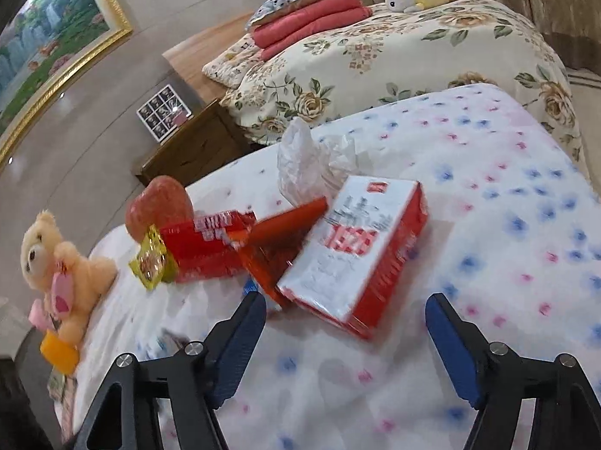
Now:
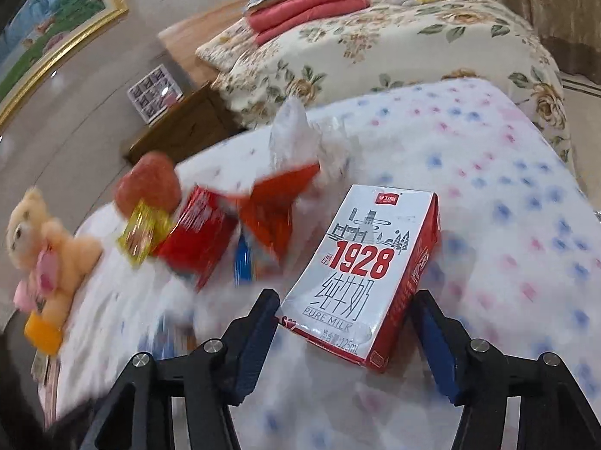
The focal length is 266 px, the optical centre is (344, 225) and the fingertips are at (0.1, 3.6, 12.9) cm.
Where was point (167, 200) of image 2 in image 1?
[180, 221]
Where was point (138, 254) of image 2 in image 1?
[152, 277]
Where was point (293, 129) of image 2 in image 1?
[299, 153]
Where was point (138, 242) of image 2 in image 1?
[152, 264]
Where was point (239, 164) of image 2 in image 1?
[250, 184]
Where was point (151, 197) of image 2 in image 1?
[163, 218]
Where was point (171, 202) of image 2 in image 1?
[183, 223]
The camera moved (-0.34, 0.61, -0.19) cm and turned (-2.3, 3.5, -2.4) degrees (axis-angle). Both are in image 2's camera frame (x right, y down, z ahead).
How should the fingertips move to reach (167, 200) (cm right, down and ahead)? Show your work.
Match in image 1: (180, 221)
Lens distortion: too large to triangulate
Estimated depth ≈ 25.4 cm
Right of the camera ≈ -20.1 cm
Down from the camera ≈ -2.9 cm
Offset = (right, down, depth) - fingertips = (-20.1, -2.9, 25.4) - (0.1, 3.6, 12.9) = (-20.2, -6.5, 12.5) cm
Is that point where the fingertips would close? no
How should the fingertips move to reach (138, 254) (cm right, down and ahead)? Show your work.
Match in image 1: (152, 277)
Lens distortion: too large to triangulate
Estimated depth ≈ 19.1 cm
Right of the camera ≈ -19.1 cm
Down from the camera ≈ 2.7 cm
Offset = (right, down, depth) - fingertips = (-19.1, 2.7, 19.1) - (0.1, 3.6, 12.9) = (-19.2, -0.9, 6.2) cm
Is that point where the fingertips would close? no
